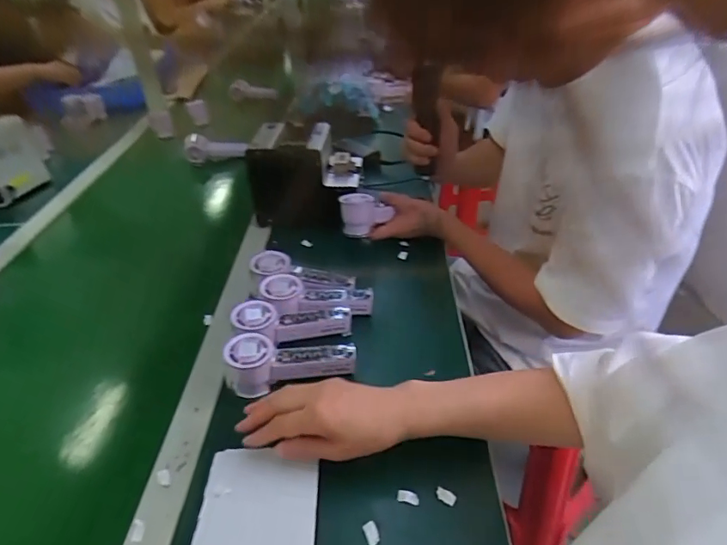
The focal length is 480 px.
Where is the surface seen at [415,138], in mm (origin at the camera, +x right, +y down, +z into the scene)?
(81, -207, 747)

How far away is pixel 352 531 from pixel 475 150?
2.215 feet

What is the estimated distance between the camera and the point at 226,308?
0.938 metres

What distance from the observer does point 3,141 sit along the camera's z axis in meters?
1.004

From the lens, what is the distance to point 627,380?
1.244 feet

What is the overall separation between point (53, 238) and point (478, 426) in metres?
1.274

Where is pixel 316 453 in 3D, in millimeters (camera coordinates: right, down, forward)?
(-44, 170, 454)

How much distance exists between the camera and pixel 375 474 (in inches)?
18.16

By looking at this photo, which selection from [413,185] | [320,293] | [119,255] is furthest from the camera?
[119,255]

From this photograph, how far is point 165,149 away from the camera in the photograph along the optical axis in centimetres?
110.1

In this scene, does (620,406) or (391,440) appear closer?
(620,406)

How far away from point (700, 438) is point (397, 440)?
0.832ft

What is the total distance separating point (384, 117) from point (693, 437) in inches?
46.77

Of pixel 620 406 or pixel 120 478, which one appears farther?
pixel 120 478

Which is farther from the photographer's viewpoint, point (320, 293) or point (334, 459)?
point (320, 293)

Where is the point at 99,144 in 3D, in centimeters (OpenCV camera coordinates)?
(-83.8, -40.5, 152.9)

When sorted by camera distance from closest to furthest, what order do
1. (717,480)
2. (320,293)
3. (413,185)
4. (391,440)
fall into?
(717,480), (391,440), (320,293), (413,185)

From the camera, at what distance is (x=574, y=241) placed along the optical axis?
0.607 m

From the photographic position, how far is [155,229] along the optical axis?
1.326m

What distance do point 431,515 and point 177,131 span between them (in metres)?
1.334

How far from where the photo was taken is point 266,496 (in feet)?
1.472

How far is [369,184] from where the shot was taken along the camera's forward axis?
97.2 cm
